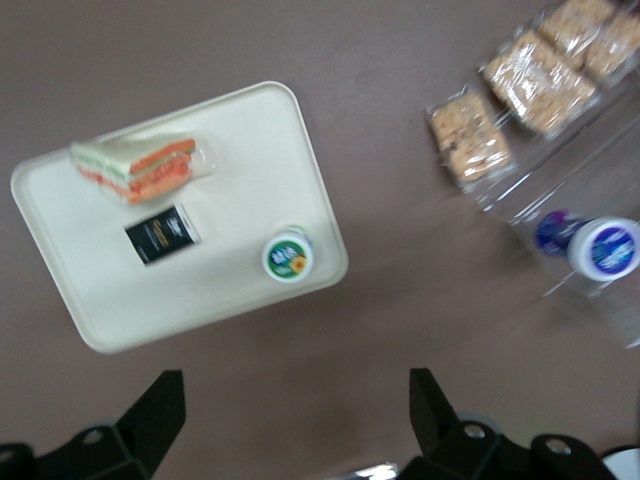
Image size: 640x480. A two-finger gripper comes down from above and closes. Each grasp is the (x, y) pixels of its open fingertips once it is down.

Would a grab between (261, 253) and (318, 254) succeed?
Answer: Yes

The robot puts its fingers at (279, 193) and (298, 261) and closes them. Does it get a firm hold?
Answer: No

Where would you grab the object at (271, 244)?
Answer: [[259, 241], [320, 263]]

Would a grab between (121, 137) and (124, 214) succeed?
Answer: Yes

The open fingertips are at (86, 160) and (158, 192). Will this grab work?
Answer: No

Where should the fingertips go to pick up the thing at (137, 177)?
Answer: [[116, 134], [116, 214]]

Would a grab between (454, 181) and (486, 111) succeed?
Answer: No

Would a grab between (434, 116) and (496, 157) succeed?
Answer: No

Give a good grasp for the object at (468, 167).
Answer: [[435, 160], [506, 134]]

